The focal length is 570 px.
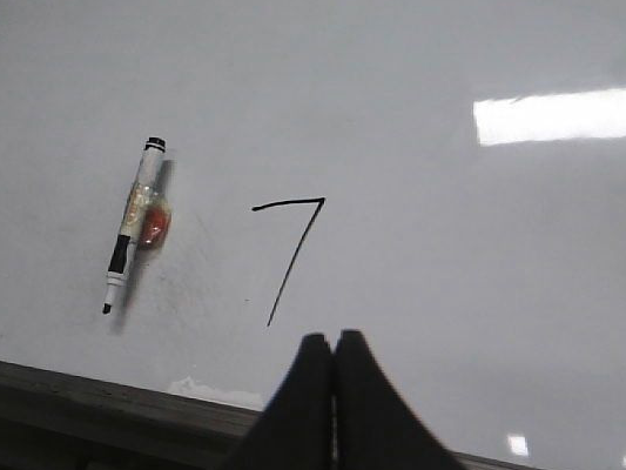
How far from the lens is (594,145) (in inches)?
13.02

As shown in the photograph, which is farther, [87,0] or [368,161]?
[87,0]

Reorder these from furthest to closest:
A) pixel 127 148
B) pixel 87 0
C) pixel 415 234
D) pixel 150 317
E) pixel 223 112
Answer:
pixel 87 0 → pixel 127 148 → pixel 223 112 → pixel 150 317 → pixel 415 234

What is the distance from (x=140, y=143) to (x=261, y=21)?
144mm

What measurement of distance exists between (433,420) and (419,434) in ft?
0.863

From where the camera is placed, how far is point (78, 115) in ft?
1.761

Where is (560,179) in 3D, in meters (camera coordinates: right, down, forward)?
(0.145, -0.033, 0.333)

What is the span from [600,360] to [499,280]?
6.5cm

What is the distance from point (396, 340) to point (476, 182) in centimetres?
10.9

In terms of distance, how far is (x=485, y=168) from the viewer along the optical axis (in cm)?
35.5

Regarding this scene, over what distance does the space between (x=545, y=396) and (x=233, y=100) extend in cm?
31.1

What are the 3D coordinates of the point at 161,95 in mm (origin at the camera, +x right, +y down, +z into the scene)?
(-130, -120, 498)

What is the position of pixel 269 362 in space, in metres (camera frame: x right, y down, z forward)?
(-0.028, 0.083, 0.377)

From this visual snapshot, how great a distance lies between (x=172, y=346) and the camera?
0.414 m

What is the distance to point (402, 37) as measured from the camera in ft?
1.346

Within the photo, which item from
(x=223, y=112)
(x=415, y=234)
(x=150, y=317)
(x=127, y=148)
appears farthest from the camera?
(x=127, y=148)

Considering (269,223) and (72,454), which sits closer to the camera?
(269,223)

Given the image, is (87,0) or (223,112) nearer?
(223,112)

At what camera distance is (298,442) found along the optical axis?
0.076 m

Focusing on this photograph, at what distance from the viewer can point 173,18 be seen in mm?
520

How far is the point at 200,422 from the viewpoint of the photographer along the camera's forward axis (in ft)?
1.249

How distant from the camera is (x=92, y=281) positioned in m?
0.467

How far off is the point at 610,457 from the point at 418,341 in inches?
4.37
